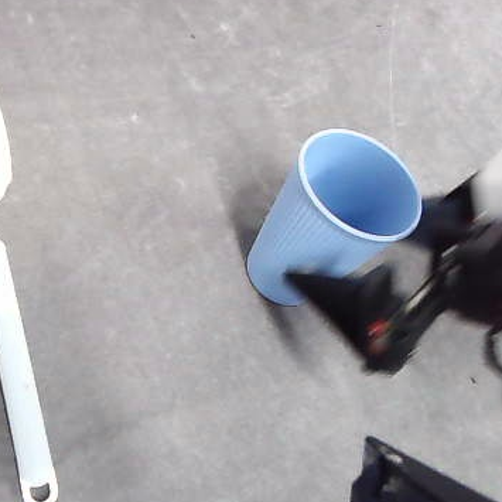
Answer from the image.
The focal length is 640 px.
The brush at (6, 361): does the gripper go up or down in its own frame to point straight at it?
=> down
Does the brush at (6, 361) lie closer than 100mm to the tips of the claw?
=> no
